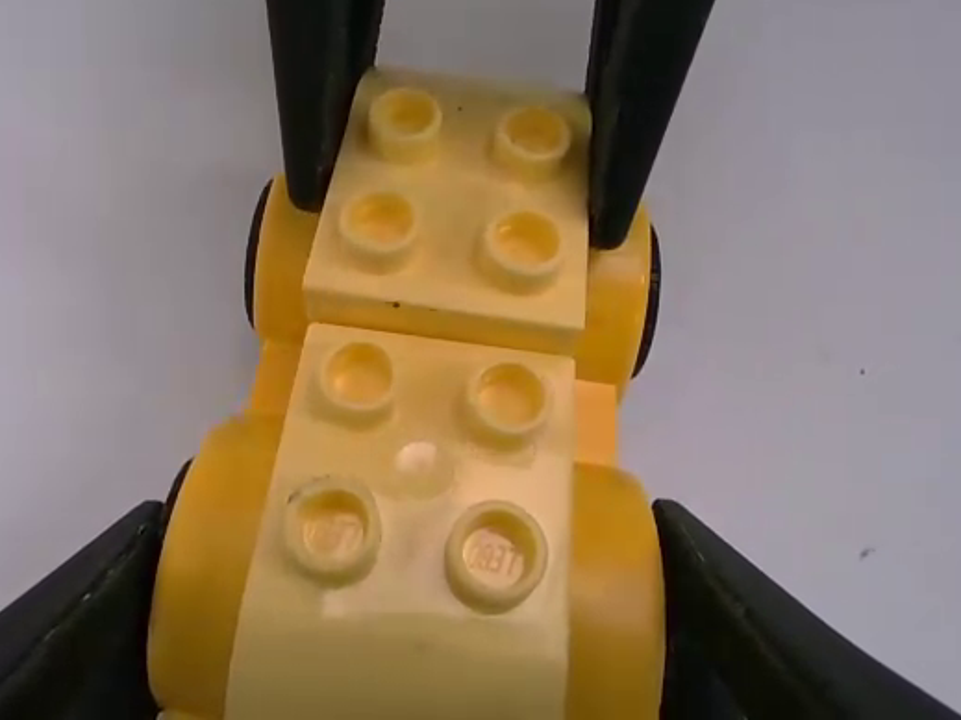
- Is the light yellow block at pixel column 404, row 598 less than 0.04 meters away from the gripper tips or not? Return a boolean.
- true
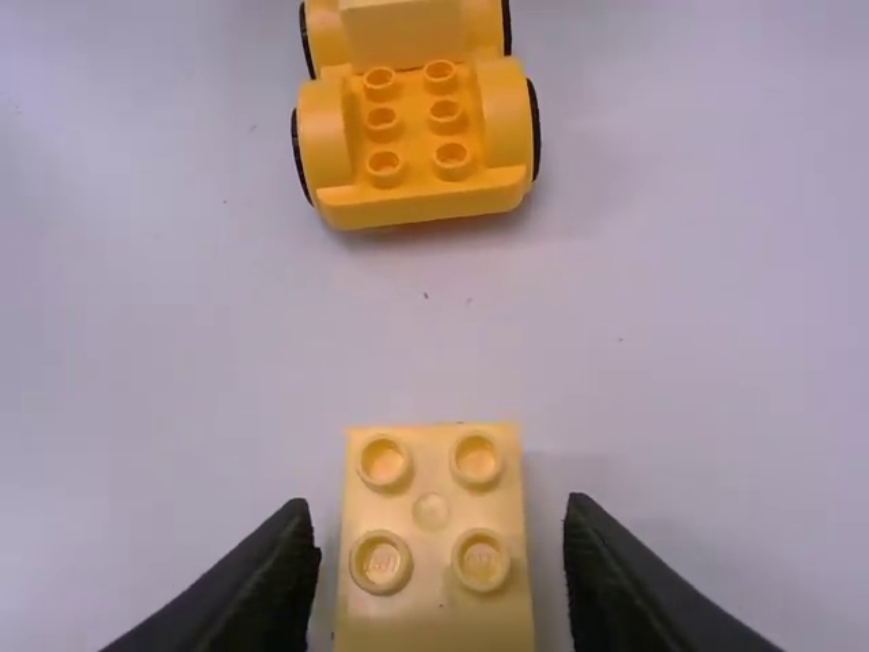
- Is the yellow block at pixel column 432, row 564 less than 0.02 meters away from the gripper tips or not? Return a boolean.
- true
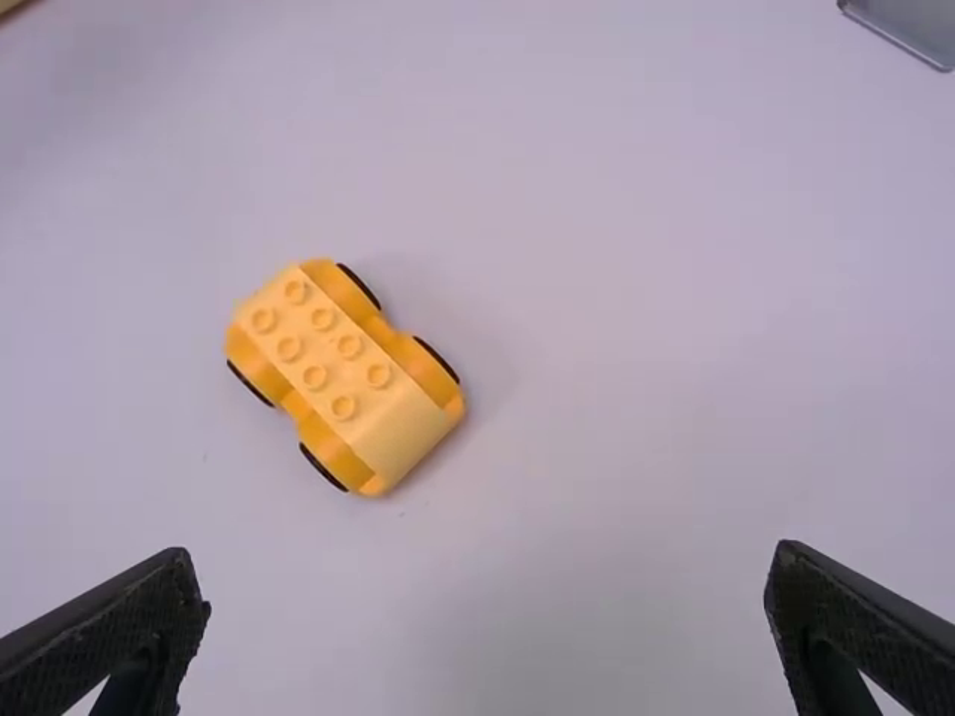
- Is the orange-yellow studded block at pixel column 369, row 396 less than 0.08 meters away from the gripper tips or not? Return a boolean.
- false
